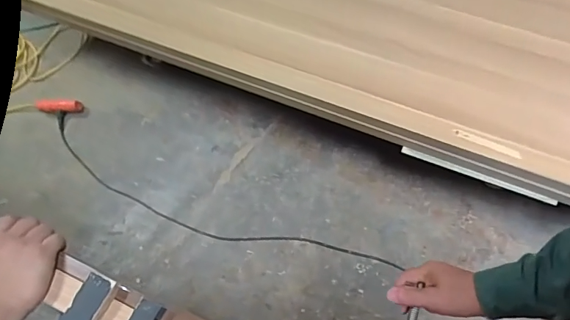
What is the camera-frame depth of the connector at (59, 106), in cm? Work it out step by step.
Opposite edges: (35, 106), (84, 106)
True size across the line of sight ≈ 17.8 cm
Size in the image = 84 − 35 = 49 px
Focal length ≈ 420 px
Depth = focal length × true size / size in the image = 420 × 17.8 / 49 = 152.6 cm
